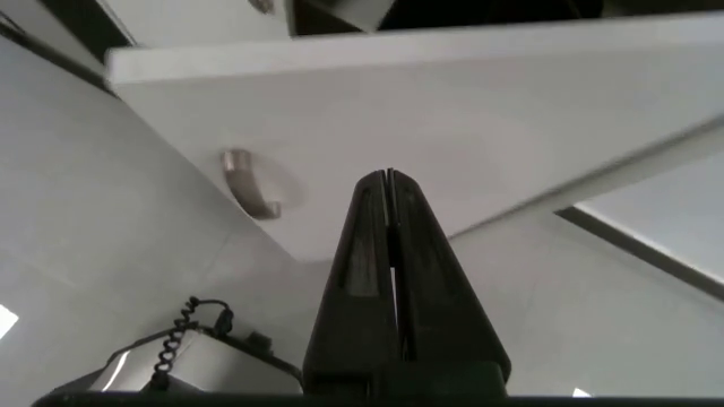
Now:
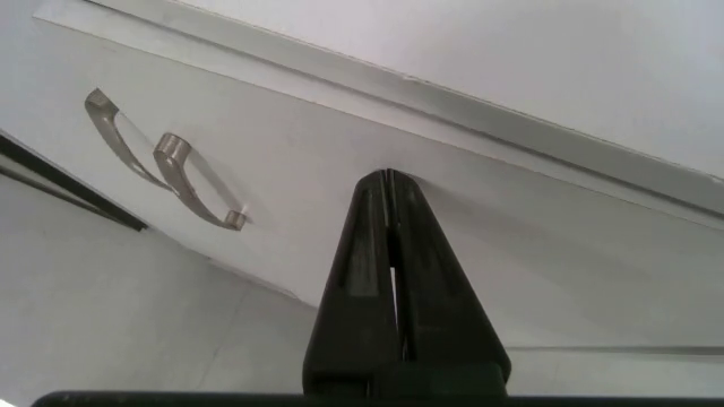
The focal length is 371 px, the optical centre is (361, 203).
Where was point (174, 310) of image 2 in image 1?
[189, 198]
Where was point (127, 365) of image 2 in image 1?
[143, 242]
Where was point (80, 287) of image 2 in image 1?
[100, 167]
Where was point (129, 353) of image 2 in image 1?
[145, 231]
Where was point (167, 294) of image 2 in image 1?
[183, 183]
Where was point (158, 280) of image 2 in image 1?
[175, 170]
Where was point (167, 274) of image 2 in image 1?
[184, 165]
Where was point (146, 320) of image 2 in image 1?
[162, 204]
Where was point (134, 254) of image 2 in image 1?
[152, 143]
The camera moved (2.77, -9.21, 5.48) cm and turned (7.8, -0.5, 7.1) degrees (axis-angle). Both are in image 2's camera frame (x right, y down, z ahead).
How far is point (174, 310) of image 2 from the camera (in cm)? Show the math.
Match in image 1: (189, 198)
Lens distortion: small
Without the rotation = (189, 198) rotated by (-7.8, 0.5, -7.1) degrees = (195, 270)
Disparity in y = 270 - 310 = -40 px
Pixels from centre = 270 - 203 = 67 px
Depth = (focal length * move down - pixels from centre * move ahead) / disparity = (371 * (-9.21) - 67 * 5.48) / (-40) = (-3416.91 - 367.16) / (-40) = -3784.07 / (-40) = 94.6 cm
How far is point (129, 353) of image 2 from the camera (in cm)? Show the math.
Match in image 1: (145, 231)
Lens distortion: small
Without the rotation = (145, 231) rotated by (-7.8, 0.5, -7.1) degrees = (152, 309)
Disparity in y = 309 - 353 = -44 px
Pixels from centre = 309 - 203 = 106 px
Depth = (focal length * move down - pixels from centre * move ahead) / disparity = (371 * (-9.21) - 106 * 5.48) / (-44) = (-3416.91 - 580.88) / (-44) = -3997.79 / (-44) = 90.9 cm
